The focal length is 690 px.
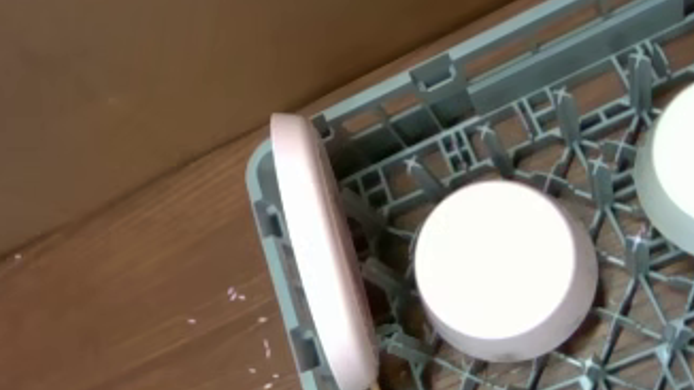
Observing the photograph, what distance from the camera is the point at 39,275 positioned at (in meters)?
0.68

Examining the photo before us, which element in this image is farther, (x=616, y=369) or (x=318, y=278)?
(x=616, y=369)

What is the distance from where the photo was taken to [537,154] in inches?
19.97

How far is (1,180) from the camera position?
583 millimetres

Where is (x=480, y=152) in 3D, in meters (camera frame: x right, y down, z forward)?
(0.102, -0.032, 0.521)

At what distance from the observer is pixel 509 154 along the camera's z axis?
506 mm

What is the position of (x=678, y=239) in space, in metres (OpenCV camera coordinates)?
(0.199, 0.027, 0.404)

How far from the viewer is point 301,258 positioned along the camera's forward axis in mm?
361

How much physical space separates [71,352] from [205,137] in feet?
0.76

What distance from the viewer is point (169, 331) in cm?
59.9

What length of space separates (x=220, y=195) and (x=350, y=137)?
0.17m

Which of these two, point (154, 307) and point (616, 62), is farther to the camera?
point (154, 307)

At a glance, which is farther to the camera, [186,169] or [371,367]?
[186,169]

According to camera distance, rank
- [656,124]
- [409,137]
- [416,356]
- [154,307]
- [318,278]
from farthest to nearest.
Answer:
[154,307], [409,137], [416,356], [656,124], [318,278]

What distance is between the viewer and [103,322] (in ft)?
2.06

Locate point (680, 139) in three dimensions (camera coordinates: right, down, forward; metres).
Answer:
(0.192, -0.032, 0.389)

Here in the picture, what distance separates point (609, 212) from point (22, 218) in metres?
0.51

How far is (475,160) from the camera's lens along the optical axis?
51.7 cm

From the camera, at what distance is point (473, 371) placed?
47.2 cm

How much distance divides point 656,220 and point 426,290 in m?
0.15

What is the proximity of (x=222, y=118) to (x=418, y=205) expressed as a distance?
0.19 meters

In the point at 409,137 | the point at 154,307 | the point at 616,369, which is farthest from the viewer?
the point at 154,307

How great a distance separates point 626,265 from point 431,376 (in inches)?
6.14
